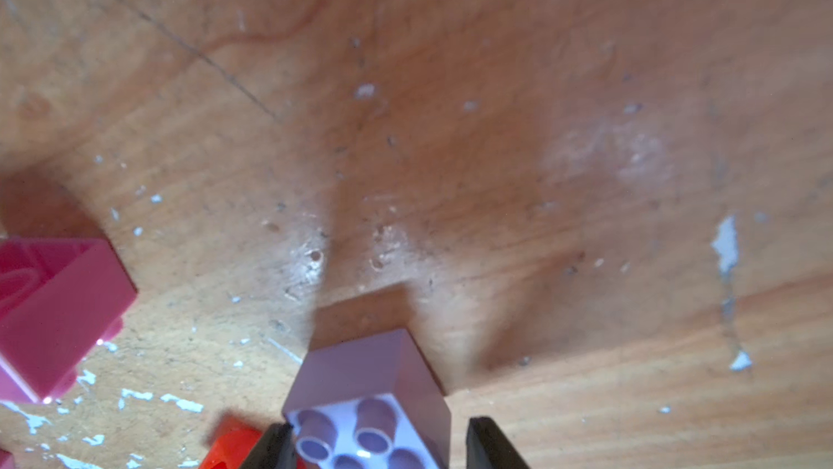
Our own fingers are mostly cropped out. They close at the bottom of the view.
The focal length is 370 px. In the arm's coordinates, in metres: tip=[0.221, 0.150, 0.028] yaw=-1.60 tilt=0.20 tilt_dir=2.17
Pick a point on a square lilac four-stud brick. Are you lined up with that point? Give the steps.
Square lilac four-stud brick: pixel (366, 393)
Going straight down, the gripper lands at: (382, 439)
Error right in the image ≈ -0.003 m
Error up in the image ≈ 0.020 m
Image right, in the arm's axes = (cos(yaw), sin(yaw)) = (cos(-1.60), sin(-1.60)) = (-0.029, -1.000)
Image up, in the arm's axes = (-sin(yaw), cos(yaw)) = (1.000, -0.029)
Move = error right × image right + error up × image up = -0.003 × (-0.029, -1.000) + 0.020 × (1.000, -0.029) = (0.020, 0.002) m
Goal = tip + move = (0.221, 0.150) + (0.020, 0.002) = (0.241, 0.152) m
Distance to move = √(0.020² + 0.002²) = 0.02010 m
Lined up (within 0.02 m)? 0.02010 ≥ 0.02, so no
